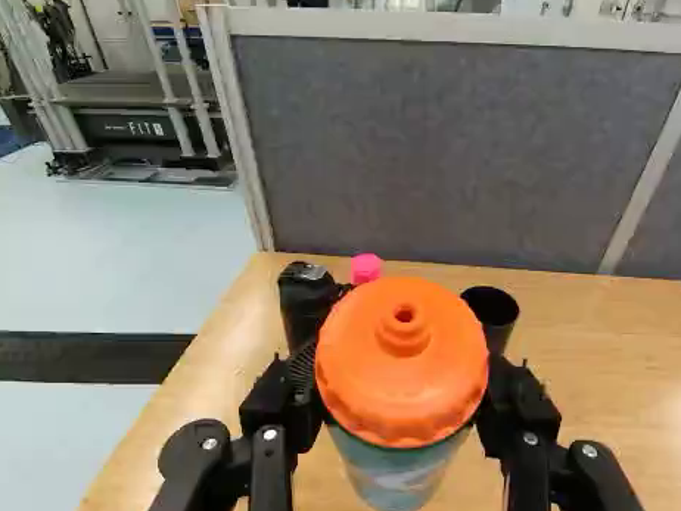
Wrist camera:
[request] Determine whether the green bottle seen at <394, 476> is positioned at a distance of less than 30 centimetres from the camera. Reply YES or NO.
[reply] YES
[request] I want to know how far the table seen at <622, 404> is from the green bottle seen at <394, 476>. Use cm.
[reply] 59 centimetres
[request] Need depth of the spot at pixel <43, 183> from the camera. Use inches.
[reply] 126 inches
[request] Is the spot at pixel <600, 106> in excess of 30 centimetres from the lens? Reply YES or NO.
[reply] YES
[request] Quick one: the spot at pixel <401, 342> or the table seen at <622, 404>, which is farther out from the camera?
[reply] the table seen at <622, 404>
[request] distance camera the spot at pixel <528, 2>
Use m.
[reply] 4.69 metres
